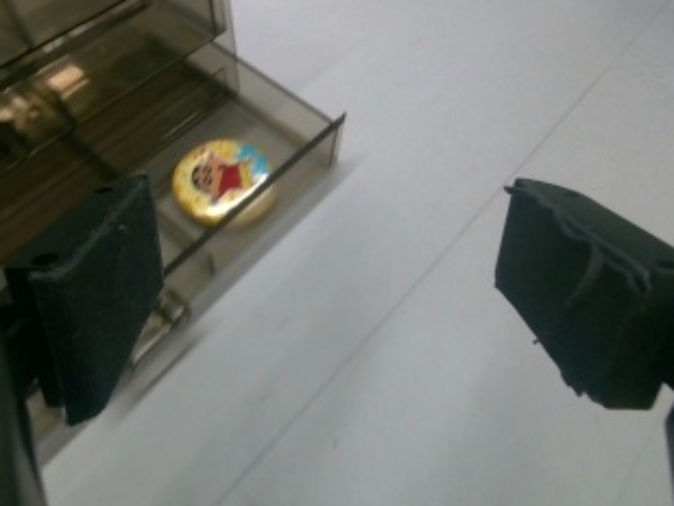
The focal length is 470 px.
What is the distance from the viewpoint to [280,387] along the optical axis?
0.165 metres

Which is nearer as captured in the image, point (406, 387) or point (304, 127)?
point (406, 387)

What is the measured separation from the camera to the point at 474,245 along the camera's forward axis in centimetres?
20.3

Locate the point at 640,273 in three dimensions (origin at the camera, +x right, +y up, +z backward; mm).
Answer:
(44, -3, -73)

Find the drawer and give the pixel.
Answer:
(273, 179)

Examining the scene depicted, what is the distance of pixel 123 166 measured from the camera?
0.199 meters

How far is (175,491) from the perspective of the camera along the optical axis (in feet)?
0.475

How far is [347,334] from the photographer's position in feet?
0.582

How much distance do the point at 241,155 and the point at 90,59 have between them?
0.069 m

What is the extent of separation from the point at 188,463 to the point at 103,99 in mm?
133

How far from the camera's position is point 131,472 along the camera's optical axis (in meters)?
0.146

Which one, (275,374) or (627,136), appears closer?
(275,374)

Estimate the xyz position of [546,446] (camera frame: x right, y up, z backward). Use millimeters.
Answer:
(70, -65, -165)

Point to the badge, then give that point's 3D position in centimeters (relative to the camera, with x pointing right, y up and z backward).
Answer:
(221, 182), at (-4.9, 3.0, -19.5)

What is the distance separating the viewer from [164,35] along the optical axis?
175 millimetres

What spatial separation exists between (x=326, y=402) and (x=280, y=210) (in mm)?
81

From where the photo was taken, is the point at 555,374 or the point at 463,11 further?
the point at 463,11

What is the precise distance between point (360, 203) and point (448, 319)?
0.061m

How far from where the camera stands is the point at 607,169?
231mm
